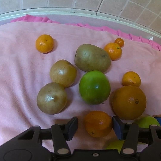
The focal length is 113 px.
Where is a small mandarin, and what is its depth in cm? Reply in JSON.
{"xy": [98, 123], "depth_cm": 14.3}
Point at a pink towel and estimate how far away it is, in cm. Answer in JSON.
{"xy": [5, 77], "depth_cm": 13.9}
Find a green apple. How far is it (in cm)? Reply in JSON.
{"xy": [94, 87], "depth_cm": 16.1}
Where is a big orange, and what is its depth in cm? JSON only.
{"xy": [129, 101], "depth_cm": 16.2}
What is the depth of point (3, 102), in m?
0.123
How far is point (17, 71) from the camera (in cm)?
15.4
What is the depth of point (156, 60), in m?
0.306
